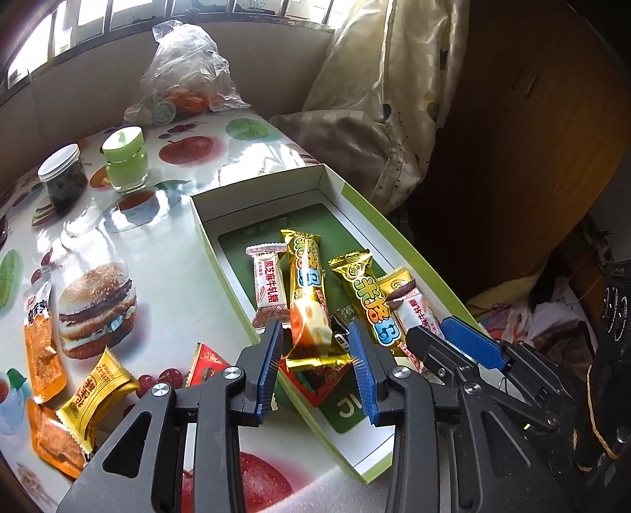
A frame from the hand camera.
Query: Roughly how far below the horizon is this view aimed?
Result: 51 deg.
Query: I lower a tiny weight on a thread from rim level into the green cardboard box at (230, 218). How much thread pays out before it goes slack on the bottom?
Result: 33 millimetres.
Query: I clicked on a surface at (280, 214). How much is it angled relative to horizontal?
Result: 5 deg.
